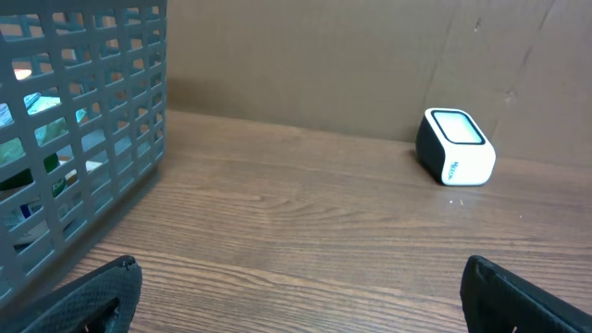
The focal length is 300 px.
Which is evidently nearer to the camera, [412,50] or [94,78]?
[94,78]

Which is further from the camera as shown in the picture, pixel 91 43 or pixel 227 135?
pixel 227 135

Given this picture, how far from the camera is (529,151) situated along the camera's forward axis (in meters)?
0.592

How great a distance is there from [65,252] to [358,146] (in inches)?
18.21

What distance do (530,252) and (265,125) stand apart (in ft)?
1.560

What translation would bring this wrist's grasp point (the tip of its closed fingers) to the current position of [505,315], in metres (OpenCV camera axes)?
(0.051, 0.002, -0.024)

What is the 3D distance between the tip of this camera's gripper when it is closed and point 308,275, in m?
0.219

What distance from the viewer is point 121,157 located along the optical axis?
0.295 meters

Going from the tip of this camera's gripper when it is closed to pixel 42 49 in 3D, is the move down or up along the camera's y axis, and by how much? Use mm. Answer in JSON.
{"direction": "up", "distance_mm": 109}

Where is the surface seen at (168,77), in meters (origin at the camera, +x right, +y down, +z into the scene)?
(-0.271, -0.190, 0.631)

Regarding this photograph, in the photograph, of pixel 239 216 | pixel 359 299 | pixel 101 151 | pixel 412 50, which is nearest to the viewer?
pixel 101 151

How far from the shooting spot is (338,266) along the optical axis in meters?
0.315

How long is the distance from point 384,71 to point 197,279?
18.63 inches

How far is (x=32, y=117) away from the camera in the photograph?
0.626 feet

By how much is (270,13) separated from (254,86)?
0.140m

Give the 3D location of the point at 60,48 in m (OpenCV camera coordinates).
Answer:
(-0.160, -0.080, 0.201)

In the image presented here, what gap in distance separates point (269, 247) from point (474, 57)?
0.484 meters

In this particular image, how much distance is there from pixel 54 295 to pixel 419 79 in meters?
0.598

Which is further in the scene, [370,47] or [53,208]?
[370,47]

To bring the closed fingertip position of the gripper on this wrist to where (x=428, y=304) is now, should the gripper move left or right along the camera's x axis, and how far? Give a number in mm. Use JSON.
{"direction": "right", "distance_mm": 126}

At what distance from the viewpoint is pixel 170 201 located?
37.9 centimetres

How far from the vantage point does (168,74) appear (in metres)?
0.628

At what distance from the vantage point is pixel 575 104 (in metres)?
0.540

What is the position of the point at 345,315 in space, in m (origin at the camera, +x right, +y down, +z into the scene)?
(0.043, 0.132, 0.266)

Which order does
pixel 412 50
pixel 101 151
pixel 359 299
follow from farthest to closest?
pixel 412 50 → pixel 359 299 → pixel 101 151

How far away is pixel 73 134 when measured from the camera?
227mm

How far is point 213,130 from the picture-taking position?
57.0 centimetres
